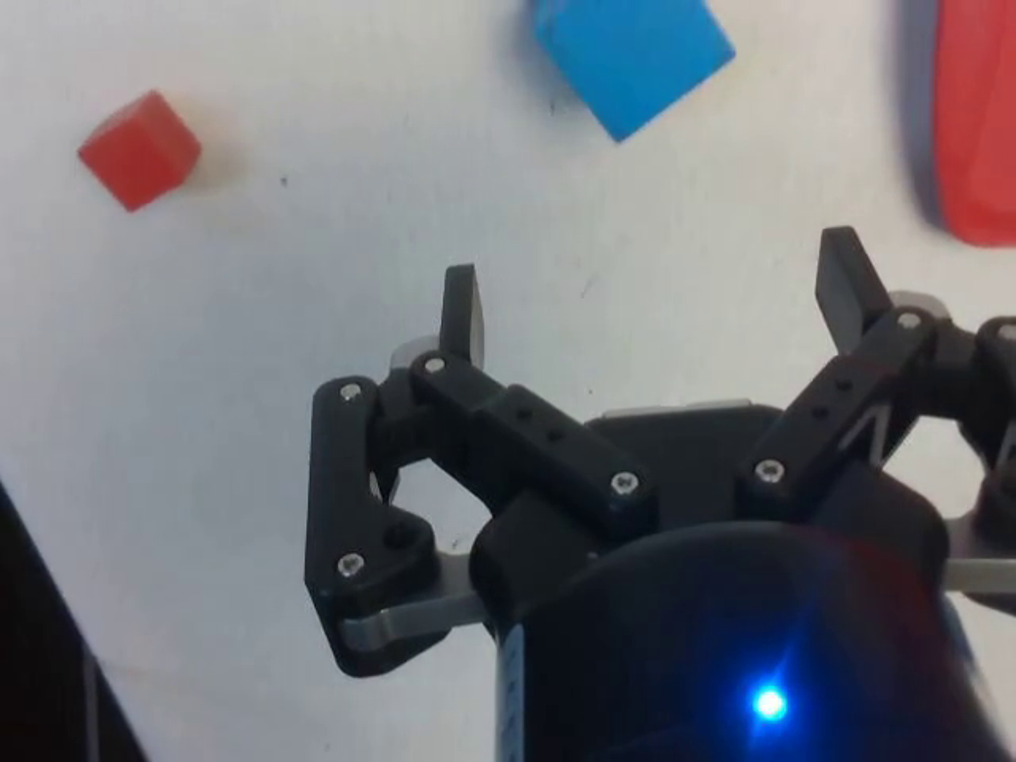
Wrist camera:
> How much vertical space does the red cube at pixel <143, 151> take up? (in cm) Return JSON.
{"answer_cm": 3.1}
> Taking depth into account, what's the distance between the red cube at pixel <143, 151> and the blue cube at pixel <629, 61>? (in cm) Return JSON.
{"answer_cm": 18.1}
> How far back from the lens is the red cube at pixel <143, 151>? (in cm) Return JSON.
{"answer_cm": 36.1}
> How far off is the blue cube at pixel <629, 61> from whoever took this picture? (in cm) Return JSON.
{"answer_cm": 31.9}
